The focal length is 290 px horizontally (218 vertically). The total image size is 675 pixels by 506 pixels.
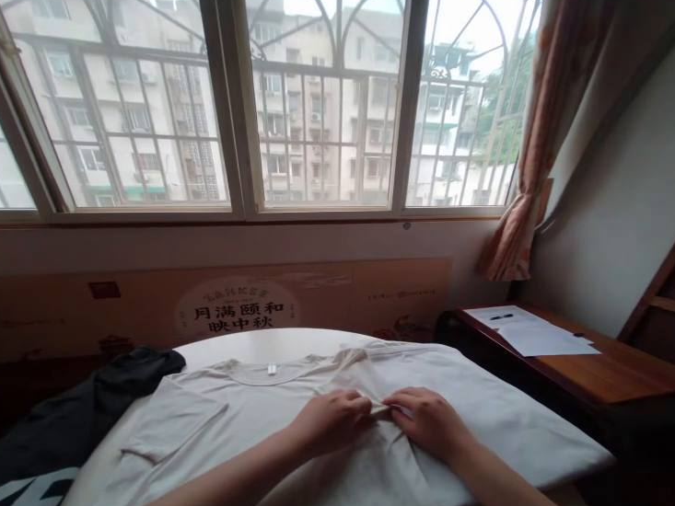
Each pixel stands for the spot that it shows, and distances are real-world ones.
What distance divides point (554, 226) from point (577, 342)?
77.5 centimetres

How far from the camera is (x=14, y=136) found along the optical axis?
105.0cm

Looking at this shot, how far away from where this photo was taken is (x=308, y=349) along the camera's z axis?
2.369 ft

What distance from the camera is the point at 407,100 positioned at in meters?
1.378

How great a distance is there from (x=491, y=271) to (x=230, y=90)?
1.616 m

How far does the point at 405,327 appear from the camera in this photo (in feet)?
5.733

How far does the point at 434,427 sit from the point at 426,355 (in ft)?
0.788

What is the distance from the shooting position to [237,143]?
1224 millimetres

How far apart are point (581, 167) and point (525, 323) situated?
98.5 centimetres

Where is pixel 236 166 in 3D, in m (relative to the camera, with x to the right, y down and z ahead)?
(-0.418, -0.465, 1.260)

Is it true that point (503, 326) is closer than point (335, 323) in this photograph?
Yes

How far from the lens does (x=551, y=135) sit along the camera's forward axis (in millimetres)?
1441

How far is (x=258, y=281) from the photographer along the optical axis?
1.407 meters

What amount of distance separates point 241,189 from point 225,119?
1.104ft

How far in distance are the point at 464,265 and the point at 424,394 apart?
1448mm

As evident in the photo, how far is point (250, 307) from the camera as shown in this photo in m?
1.471

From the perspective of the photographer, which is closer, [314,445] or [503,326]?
[314,445]

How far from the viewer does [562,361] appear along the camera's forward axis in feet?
3.277

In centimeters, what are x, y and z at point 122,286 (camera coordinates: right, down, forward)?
(-96.5, 20.0, 128.7)

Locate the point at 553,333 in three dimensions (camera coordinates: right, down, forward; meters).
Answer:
(0.897, 0.446, 1.196)

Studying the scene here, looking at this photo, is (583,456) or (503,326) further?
(503,326)
